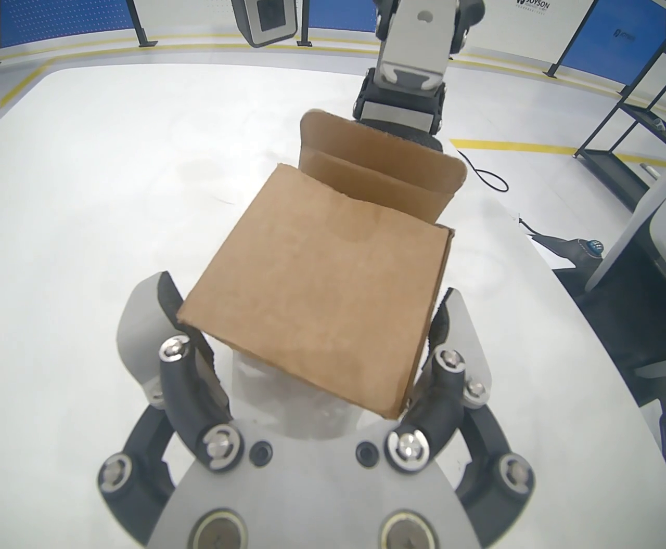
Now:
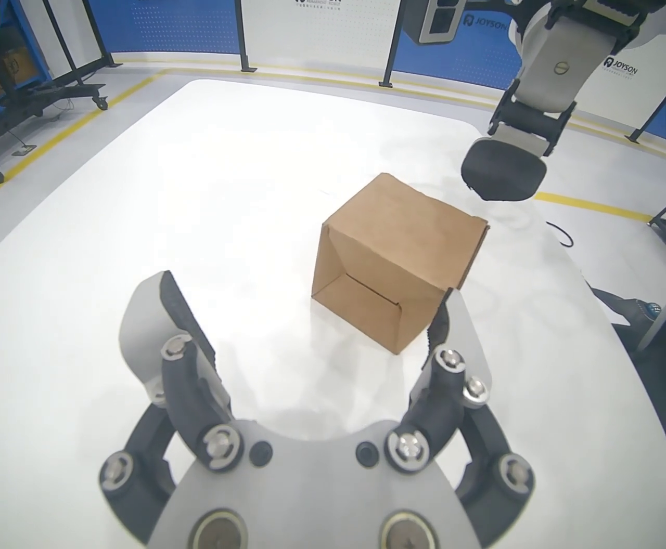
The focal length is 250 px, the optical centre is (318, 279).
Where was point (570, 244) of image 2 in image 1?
[505, 189]
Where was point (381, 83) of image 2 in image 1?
[299, 42]
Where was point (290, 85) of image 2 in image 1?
[198, 54]
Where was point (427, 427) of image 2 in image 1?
on the gripper
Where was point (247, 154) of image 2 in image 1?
[118, 159]
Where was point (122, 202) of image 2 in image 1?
out of view
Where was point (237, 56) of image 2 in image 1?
[132, 30]
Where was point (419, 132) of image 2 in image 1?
[339, 97]
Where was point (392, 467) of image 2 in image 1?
on the gripper
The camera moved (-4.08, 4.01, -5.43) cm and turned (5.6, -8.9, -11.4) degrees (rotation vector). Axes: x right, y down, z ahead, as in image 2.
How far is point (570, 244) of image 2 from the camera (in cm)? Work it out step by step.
Same point in image 1: (505, 189)
Lens distortion: too large to triangulate
Depth by eye ~ 121.6 cm
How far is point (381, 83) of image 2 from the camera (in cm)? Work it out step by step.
Same point in image 1: (299, 42)
Lens distortion: too large to triangulate
Depth by eye ~ 243.9 cm
